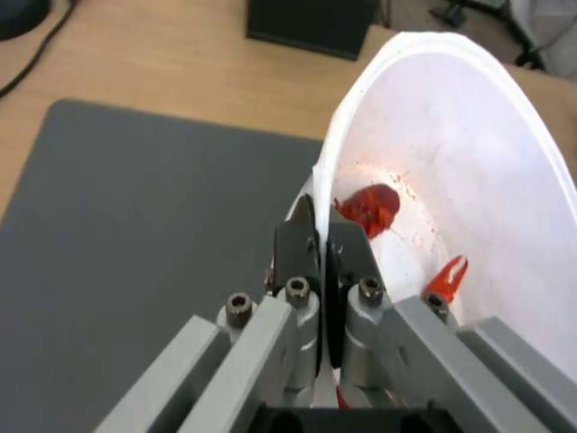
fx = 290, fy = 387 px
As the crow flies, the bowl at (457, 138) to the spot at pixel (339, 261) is 16.1 centimeters.
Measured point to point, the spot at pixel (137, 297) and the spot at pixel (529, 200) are 33.0 centimeters apart.
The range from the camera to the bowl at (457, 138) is 21.7 centimeters.
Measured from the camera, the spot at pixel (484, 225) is 22.6 centimeters away.
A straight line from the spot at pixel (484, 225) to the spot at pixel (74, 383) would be 34.4 centimeters long.
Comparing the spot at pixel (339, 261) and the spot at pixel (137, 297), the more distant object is the spot at pixel (137, 297).
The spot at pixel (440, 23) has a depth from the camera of 255.7 centimeters.
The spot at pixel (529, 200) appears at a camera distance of 20.6 centimeters.
